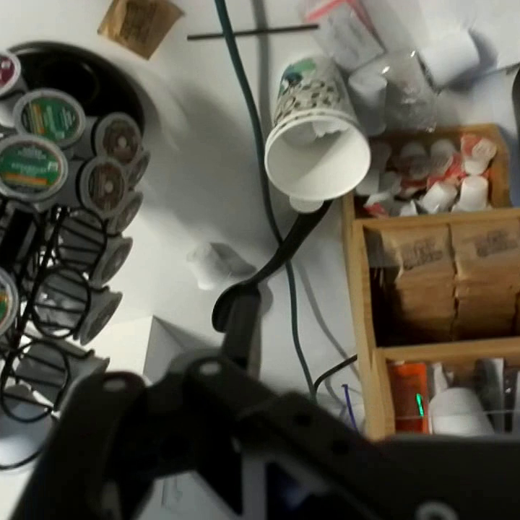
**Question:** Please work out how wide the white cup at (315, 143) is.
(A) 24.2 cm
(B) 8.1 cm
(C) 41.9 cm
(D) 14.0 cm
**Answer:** (B) 8.1 cm

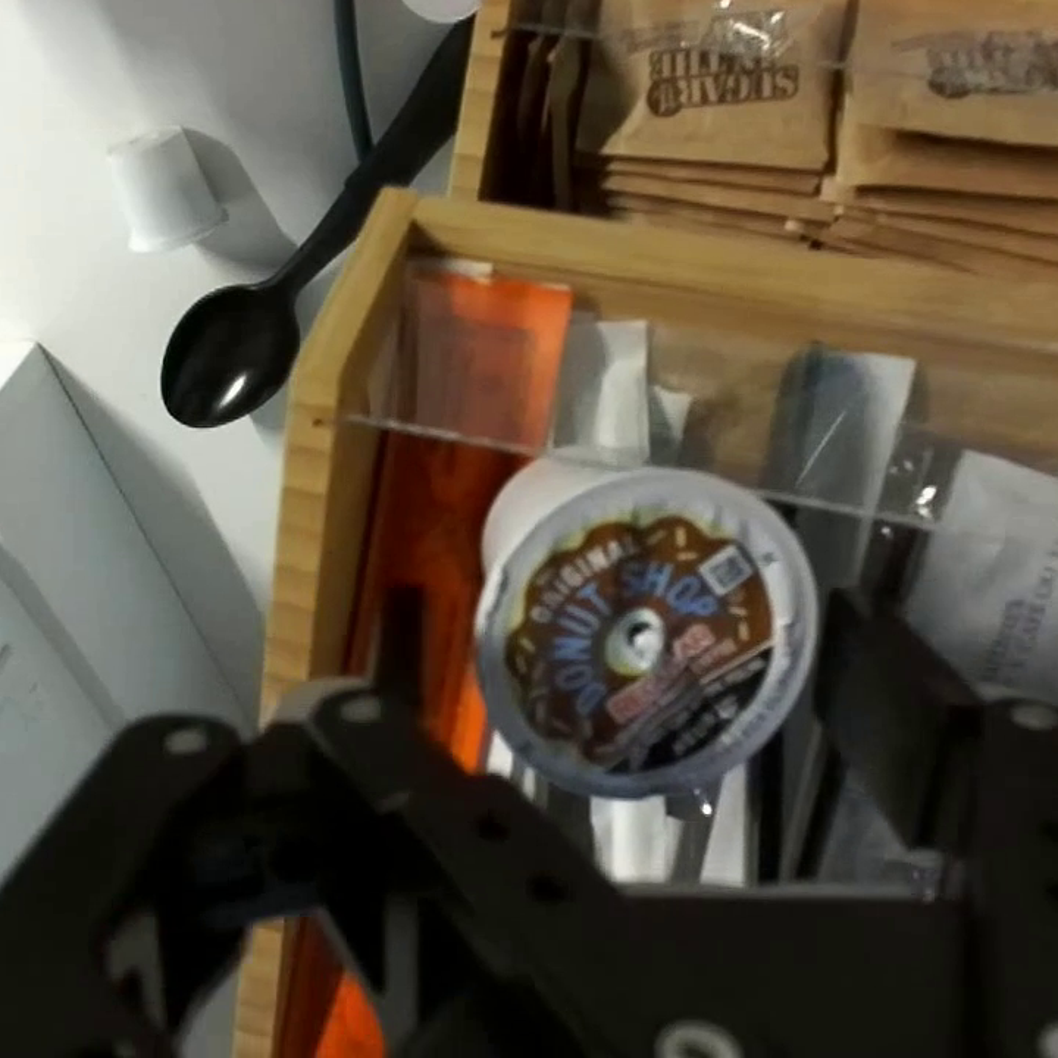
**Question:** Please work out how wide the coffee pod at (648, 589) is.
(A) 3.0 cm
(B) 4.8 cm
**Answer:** (B) 4.8 cm

